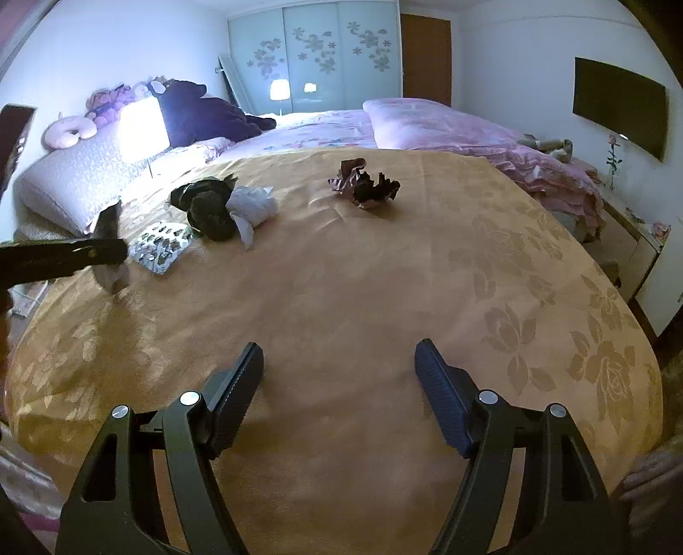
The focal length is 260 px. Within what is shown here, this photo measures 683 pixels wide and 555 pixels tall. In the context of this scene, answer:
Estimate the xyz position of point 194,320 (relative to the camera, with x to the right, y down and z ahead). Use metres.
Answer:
(-0.086, 0.023, 0.138)

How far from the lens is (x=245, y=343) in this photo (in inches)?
4.98

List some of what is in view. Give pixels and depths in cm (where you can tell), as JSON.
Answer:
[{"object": "dark screen", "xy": [619, 107]}, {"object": "pink bed", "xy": [427, 124], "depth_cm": 70.3}]

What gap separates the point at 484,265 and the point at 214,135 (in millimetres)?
1482

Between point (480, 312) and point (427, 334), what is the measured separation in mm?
37

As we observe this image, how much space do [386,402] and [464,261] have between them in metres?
0.11

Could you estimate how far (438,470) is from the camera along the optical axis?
0.256 feet

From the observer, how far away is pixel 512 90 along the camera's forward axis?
1792 millimetres

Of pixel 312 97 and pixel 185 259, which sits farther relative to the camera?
pixel 312 97

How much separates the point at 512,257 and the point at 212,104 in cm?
162.6

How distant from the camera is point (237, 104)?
254.9cm

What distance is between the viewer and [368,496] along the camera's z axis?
0.07m

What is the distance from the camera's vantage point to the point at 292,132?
1.22m

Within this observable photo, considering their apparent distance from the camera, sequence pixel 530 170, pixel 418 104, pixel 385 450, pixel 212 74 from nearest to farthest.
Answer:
pixel 385 450 < pixel 530 170 < pixel 418 104 < pixel 212 74

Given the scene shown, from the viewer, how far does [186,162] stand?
90.1 cm

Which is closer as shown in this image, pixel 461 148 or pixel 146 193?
pixel 146 193

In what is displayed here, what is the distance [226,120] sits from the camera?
116.7cm

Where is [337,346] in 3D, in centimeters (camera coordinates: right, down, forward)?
(-0.1, 3.1, 12.5)
